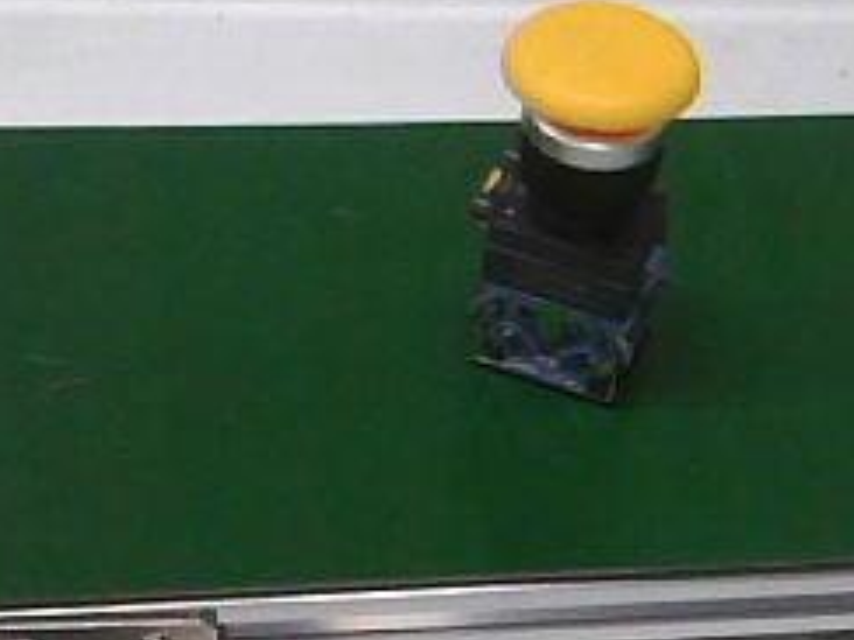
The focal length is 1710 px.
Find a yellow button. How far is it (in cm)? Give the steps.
Location: (600, 68)
Endpoints: (505, 68), (698, 68)
Span in the image = 698 - 505 = 193 px
Real span: about 3.6 cm
Distance from the camera = focal length * real span / span in the image = 1710 * 3.6 / 193 = 31.9 cm
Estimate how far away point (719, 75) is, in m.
0.58
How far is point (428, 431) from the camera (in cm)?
36.4
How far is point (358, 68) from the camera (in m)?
0.56
